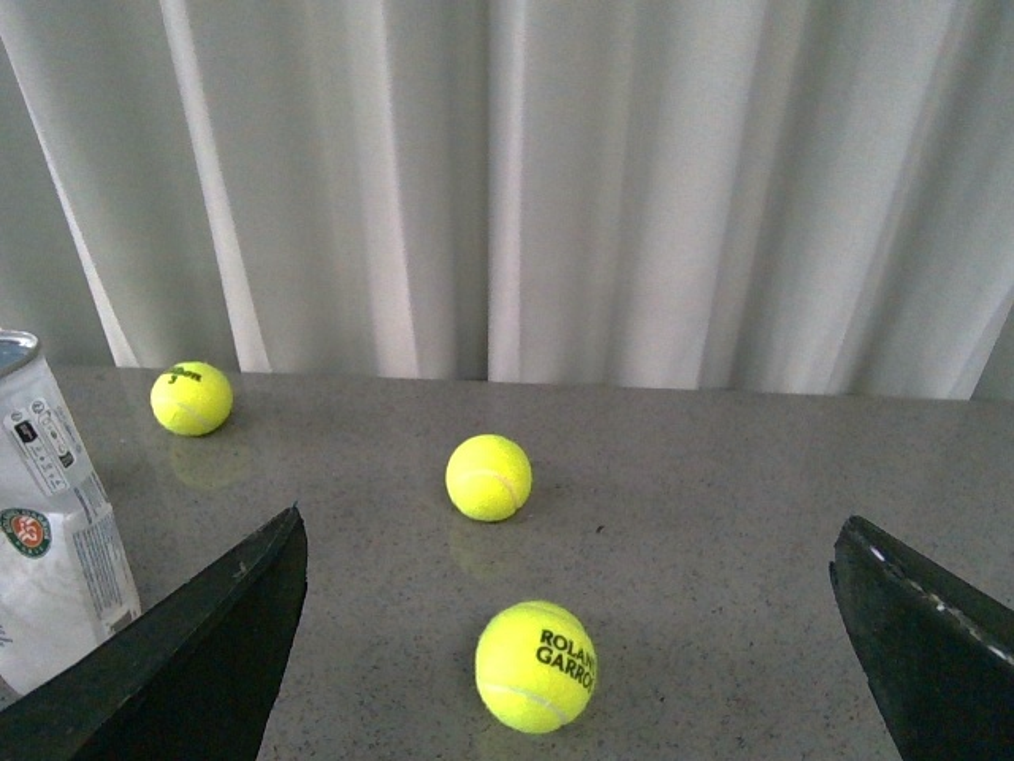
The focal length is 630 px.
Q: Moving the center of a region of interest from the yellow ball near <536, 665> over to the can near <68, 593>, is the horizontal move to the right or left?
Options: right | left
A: left
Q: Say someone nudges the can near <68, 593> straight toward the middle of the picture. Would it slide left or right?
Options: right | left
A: right
